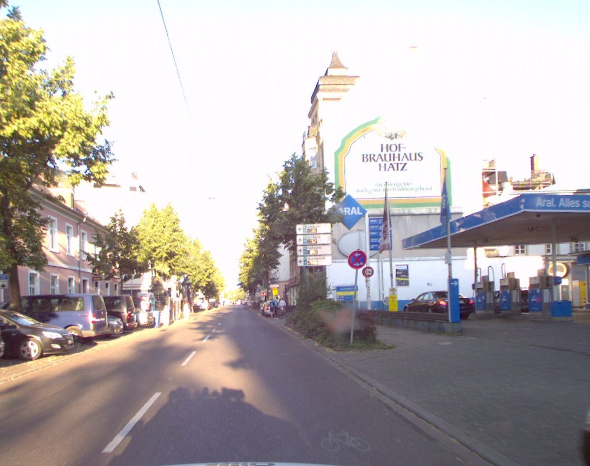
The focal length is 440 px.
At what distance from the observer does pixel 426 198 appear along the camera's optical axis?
125 feet

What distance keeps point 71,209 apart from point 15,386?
2532cm

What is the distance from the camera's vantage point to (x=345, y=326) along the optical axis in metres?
13.6

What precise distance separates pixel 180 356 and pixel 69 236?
24521 mm

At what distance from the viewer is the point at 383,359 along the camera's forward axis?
1032cm

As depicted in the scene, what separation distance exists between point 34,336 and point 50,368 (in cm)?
229

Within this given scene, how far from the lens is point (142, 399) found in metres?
6.16

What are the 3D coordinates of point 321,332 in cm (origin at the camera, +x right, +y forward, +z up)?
(90, 1561, -355)

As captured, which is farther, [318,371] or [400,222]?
[400,222]

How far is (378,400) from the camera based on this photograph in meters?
6.44

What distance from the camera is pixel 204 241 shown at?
76865 millimetres

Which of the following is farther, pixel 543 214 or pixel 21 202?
pixel 543 214

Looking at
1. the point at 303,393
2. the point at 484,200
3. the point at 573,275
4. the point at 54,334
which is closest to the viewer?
the point at 303,393

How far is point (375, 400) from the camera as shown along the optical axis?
6.45m

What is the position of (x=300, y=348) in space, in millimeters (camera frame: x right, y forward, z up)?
(134, 13442, -3574)

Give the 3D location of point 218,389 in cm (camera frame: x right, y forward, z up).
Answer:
(-130, 697, -260)

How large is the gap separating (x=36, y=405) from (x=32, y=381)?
2.72 metres

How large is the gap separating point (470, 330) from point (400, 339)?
2.55 m

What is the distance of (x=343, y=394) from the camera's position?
6.88 meters

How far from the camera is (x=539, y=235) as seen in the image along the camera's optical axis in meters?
24.4

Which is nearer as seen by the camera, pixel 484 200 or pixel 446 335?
pixel 446 335

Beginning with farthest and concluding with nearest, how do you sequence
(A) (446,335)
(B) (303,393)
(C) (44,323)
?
1. (A) (446,335)
2. (C) (44,323)
3. (B) (303,393)

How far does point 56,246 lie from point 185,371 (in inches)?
947
